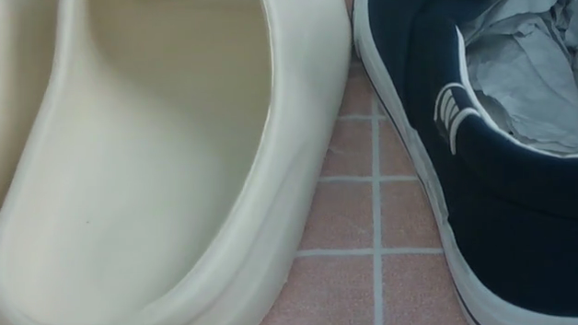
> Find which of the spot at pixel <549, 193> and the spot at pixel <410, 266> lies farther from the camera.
The spot at pixel <410, 266>
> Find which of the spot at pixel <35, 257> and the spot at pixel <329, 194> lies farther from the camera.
The spot at pixel <329, 194>
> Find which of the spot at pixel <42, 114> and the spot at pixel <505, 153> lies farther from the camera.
The spot at pixel <42, 114>
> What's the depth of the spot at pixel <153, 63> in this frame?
14 inches
